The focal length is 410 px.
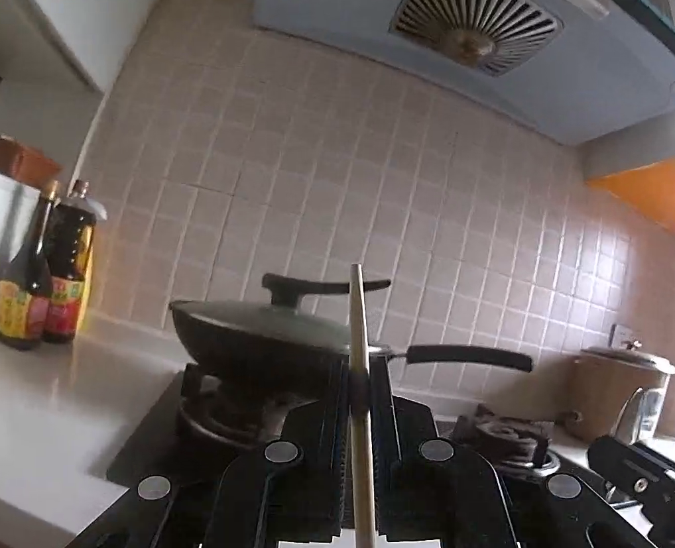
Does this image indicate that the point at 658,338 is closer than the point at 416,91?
No

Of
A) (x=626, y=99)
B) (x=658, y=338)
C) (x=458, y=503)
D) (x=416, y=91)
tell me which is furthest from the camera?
(x=658, y=338)

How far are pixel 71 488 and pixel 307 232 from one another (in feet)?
2.195

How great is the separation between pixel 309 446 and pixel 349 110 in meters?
0.879

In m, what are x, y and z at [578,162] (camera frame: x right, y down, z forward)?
(0.690, -0.325, 0.998)

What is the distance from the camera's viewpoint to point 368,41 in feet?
2.733

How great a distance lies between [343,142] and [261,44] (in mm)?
309

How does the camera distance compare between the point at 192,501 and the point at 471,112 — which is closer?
the point at 192,501

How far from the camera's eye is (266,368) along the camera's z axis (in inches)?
17.44

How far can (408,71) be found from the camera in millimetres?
886

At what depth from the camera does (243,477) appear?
7.3cm

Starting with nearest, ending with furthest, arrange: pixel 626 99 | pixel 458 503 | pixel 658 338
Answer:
1. pixel 458 503
2. pixel 626 99
3. pixel 658 338

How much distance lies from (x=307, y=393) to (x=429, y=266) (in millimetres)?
525

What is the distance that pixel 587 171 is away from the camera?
3.250 ft

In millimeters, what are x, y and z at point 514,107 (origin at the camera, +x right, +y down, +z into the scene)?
(453, -432, 922)

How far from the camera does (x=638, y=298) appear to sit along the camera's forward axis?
3.449 ft

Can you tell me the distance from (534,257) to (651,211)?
1.720 ft

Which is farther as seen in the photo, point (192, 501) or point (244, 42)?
point (244, 42)

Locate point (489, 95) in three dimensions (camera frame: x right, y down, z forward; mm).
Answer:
(376, -449, 904)

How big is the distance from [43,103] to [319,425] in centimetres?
99.1

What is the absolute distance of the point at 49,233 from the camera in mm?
562

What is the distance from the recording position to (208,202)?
0.806 metres

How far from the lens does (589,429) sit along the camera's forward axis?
81.4cm
